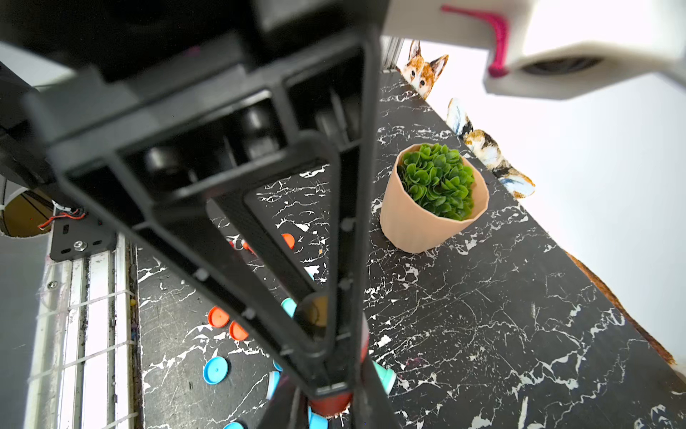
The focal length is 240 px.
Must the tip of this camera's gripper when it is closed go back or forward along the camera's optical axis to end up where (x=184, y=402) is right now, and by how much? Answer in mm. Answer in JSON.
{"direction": "forward", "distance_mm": 172}

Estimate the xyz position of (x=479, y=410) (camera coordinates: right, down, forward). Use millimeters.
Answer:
(186, 229, 303)

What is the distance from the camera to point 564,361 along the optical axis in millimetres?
352

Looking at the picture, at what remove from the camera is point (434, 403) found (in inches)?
11.81

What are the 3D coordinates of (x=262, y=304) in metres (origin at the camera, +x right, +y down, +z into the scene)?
(-0.018, 0.021, 0.061)

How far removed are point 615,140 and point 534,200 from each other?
151mm

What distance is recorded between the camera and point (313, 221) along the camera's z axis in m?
0.413

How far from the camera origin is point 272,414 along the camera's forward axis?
63mm

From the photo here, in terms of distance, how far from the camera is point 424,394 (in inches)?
11.94

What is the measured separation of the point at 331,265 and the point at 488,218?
52.0 centimetres

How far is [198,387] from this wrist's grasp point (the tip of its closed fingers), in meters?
0.273

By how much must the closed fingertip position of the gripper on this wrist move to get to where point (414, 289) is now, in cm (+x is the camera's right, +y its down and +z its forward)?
(12.6, 5.5, 27.9)

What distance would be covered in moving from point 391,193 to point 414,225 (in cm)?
5.4

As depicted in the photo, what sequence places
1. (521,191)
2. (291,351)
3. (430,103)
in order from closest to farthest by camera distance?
(291,351) < (521,191) < (430,103)

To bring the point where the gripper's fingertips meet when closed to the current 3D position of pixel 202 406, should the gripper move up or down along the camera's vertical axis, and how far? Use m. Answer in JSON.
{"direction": "down", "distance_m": 0.147}

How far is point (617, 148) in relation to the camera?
38.8 cm

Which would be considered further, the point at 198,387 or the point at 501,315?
the point at 501,315

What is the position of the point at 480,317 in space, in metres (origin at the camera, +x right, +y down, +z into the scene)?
(0.227, 0.144, 0.368)

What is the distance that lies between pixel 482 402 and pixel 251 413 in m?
0.288

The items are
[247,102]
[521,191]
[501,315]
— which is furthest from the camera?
[521,191]

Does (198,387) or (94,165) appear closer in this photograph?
(94,165)

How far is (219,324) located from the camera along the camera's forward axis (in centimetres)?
30.9

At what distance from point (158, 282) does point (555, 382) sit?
56.6 centimetres

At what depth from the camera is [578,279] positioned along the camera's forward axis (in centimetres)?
43.1

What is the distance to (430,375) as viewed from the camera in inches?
12.44

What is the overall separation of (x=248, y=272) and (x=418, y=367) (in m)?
0.335

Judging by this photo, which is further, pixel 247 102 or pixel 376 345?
pixel 376 345
